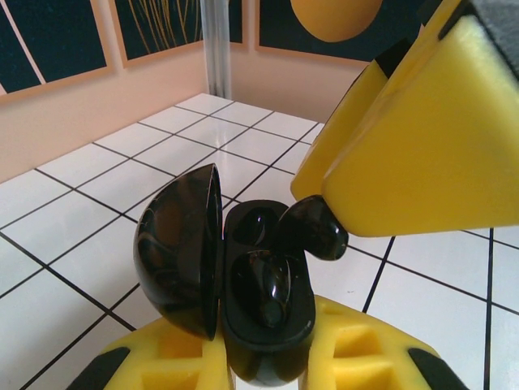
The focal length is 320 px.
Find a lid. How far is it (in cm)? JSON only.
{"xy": [177, 241], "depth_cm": 6.2}
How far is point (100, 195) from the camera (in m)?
0.432
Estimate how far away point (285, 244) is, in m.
0.079
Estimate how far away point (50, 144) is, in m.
0.494
